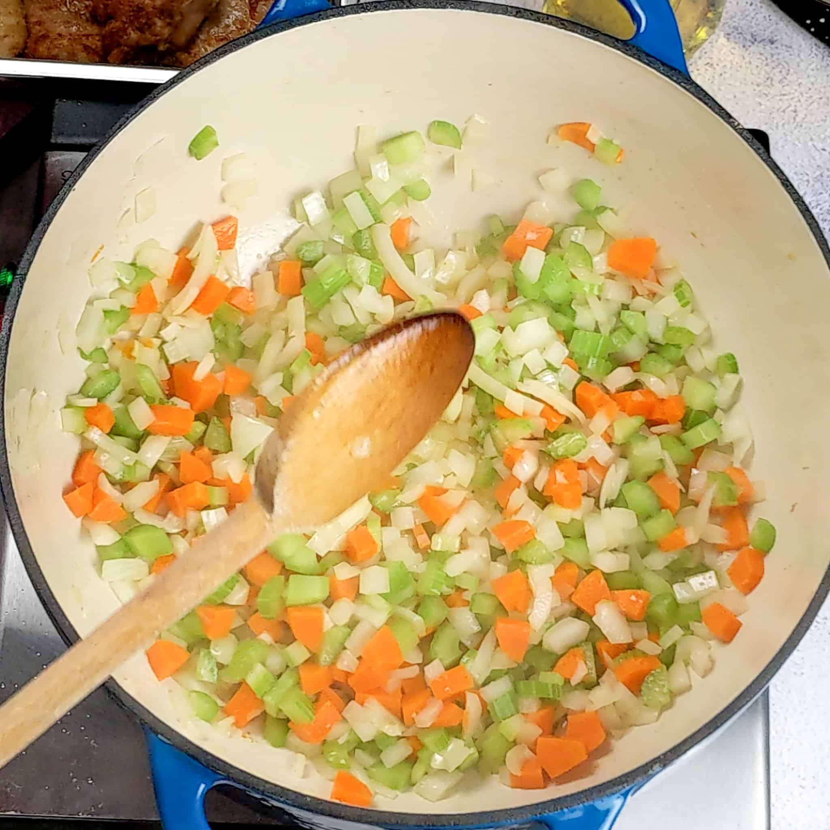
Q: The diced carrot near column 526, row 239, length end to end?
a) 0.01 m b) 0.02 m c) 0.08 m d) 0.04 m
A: b
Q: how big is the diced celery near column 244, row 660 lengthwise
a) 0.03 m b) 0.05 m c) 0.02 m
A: c
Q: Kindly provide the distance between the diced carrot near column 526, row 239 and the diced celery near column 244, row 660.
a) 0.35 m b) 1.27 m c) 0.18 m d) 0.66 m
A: c
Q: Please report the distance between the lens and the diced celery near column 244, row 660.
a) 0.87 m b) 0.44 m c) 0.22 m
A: b
